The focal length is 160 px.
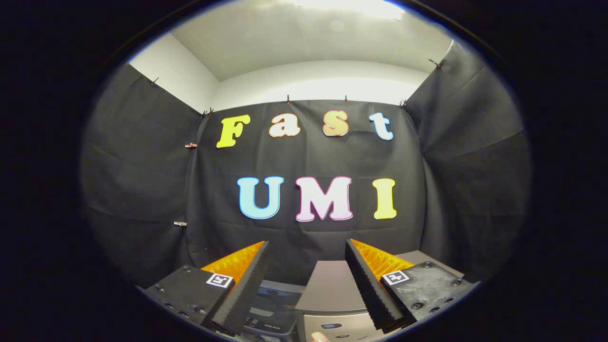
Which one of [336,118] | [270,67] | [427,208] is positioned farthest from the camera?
[270,67]

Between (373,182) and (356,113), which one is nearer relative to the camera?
(373,182)

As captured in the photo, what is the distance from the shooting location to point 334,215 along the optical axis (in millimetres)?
911

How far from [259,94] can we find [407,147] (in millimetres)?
1612

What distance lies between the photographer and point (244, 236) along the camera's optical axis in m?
0.880

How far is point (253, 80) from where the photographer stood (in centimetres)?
159.2

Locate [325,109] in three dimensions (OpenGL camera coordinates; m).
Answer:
(0.145, 0.641, -1.149)

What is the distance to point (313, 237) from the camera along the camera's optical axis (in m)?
0.874

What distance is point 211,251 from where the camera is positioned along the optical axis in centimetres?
83.9

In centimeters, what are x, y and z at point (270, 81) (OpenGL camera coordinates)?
(-45.1, 134.5, -152.3)

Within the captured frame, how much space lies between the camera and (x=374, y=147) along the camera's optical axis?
1.029 meters

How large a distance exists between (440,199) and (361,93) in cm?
131.3

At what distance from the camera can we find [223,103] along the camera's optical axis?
151.8cm

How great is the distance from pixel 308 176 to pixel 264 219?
419 millimetres

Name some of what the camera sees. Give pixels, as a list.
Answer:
- washing machine (332, 303)

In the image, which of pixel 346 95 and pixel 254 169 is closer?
pixel 254 169

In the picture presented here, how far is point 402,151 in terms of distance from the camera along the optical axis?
3.260ft

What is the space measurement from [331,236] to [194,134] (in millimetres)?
1468
